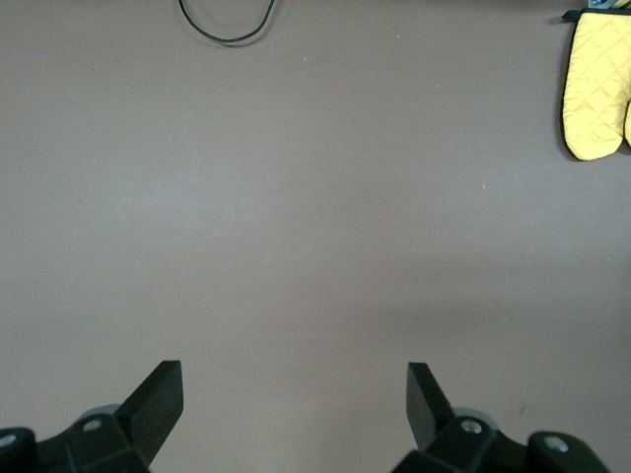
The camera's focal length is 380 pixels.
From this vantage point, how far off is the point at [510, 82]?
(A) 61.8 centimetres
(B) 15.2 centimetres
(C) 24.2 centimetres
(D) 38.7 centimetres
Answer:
(A)
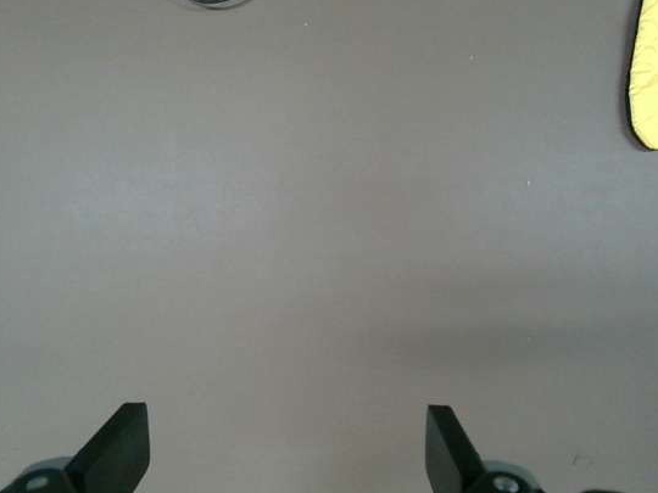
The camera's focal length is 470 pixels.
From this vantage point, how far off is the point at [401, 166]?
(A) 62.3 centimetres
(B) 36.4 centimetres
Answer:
(A)
